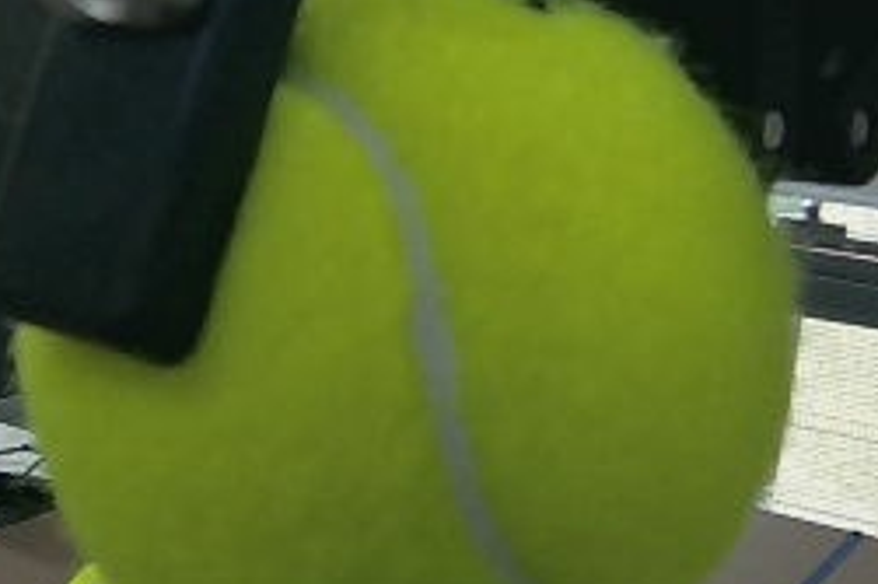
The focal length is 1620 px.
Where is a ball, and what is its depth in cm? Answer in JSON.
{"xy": [466, 424], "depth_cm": 12.2}
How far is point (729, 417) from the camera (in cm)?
12.9
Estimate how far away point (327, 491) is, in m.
0.12
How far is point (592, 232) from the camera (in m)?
0.12
